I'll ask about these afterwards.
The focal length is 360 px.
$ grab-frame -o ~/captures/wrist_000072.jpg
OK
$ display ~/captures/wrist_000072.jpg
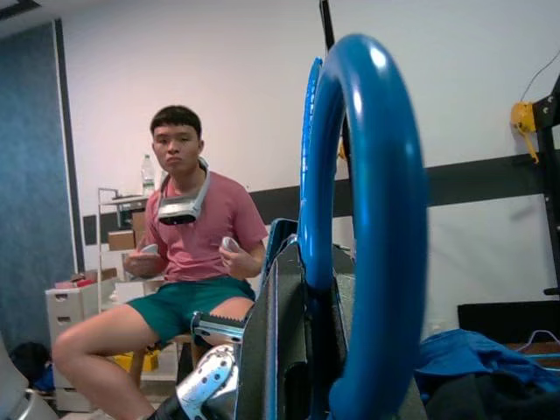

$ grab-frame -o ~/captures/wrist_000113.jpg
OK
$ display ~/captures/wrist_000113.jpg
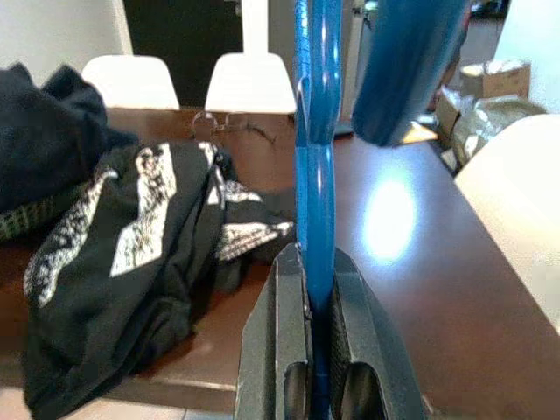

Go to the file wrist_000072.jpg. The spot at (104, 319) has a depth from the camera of 101 centimetres.
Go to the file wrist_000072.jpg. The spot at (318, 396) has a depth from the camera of 7 centimetres.
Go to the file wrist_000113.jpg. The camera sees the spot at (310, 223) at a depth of 8 centimetres.
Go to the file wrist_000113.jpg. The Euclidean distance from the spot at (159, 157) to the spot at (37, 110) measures 13 centimetres.
